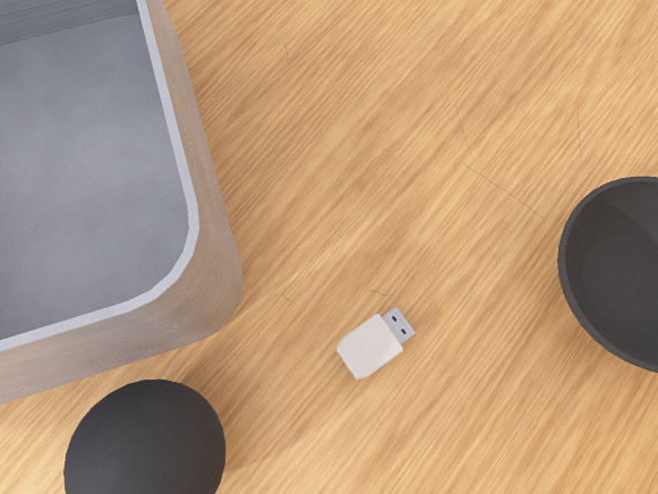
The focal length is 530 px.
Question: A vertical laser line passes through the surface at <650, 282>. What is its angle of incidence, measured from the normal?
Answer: 0°

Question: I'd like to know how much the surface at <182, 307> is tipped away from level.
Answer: 90°

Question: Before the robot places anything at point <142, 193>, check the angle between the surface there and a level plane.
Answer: 0°

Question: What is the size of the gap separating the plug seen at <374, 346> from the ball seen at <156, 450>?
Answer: 66 mm

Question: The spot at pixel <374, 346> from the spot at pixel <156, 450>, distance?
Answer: 113 mm

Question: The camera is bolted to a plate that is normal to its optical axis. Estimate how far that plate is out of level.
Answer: 16°

